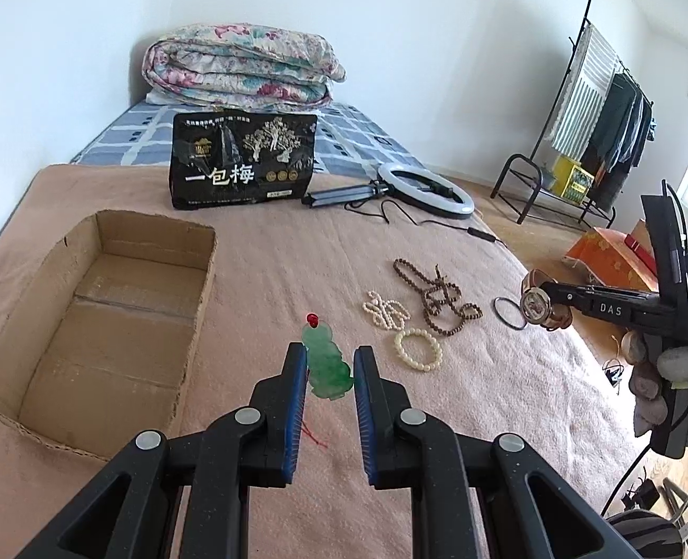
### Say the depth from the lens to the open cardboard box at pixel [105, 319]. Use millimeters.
Looks like 263 mm.

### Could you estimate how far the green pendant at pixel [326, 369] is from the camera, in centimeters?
The depth is 11.9 cm.

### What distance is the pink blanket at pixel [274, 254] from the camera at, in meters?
Its depth is about 0.427 m.

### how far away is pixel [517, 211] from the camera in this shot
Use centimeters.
It's roughly 185.8 cm from the lens.

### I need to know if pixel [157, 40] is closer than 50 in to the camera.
yes

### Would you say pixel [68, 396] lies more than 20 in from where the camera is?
no

